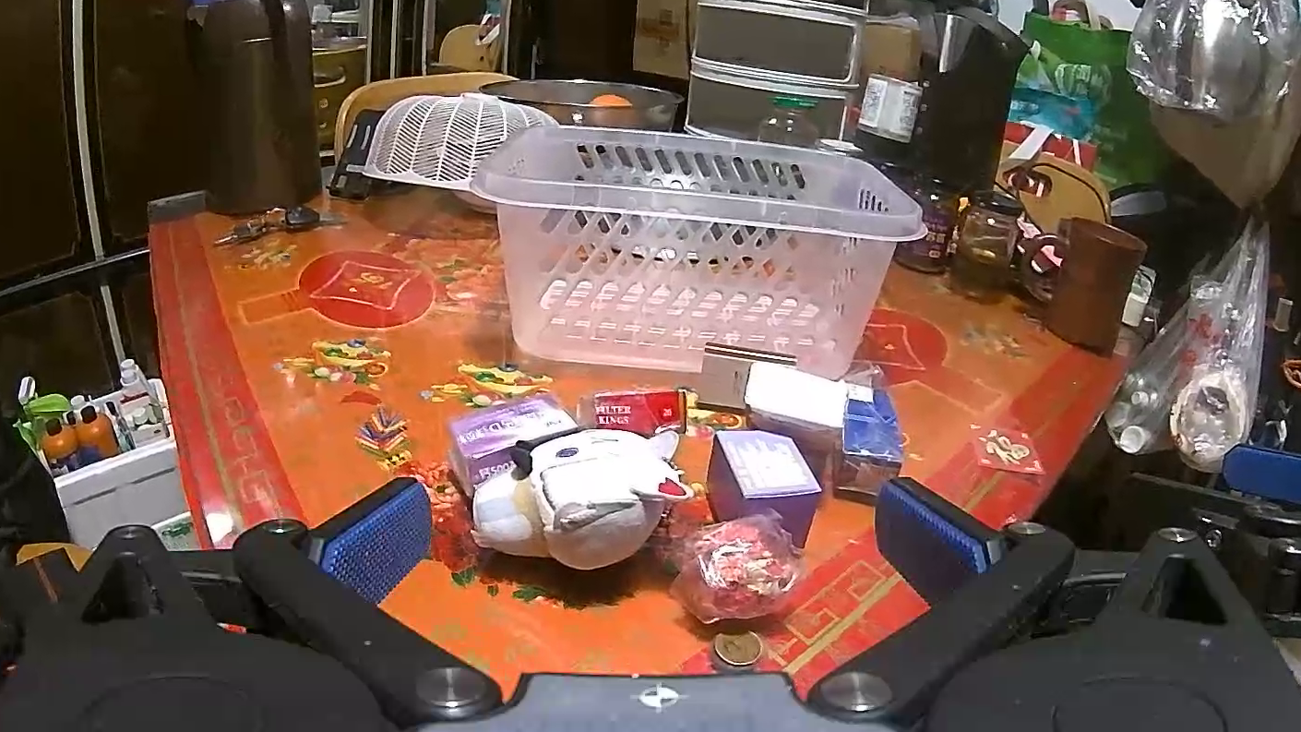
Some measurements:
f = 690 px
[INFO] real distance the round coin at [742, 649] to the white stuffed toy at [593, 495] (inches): 3.5
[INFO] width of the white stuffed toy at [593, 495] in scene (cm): 5.6
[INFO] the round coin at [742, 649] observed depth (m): 0.255
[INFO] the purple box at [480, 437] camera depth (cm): 31.9
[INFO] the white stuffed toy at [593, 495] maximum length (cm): 8.9
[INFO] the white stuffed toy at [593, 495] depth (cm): 25.8
